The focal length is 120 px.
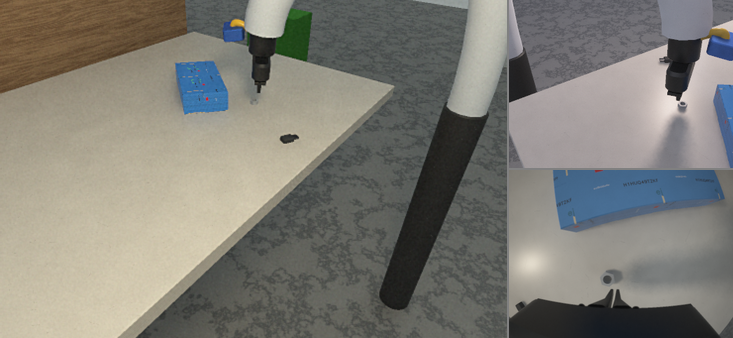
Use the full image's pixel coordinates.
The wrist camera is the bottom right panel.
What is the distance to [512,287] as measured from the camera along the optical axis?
0.140 meters

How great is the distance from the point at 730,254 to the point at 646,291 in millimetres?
169

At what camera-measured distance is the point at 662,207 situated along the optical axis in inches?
4.47

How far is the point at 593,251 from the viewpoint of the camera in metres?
0.139

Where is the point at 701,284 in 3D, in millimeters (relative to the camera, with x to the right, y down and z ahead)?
(124, 46, 150)

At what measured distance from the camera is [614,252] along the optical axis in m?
0.140

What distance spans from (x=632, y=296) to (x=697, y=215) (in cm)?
14.4

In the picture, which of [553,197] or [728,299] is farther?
[728,299]

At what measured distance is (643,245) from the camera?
0.140 meters

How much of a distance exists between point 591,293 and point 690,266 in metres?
0.138

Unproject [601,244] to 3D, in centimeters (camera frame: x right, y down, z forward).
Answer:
(-2.2, -1.1, 13.8)

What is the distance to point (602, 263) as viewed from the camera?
14.1 centimetres

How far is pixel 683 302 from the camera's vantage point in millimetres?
151

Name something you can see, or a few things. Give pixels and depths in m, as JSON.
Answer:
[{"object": "nut", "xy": [605, 282], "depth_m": 0.139}, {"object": "box", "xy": [629, 182], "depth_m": 0.090}]

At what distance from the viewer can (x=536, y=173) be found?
0.402 ft

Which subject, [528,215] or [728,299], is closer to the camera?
[528,215]

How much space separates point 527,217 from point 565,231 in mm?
72
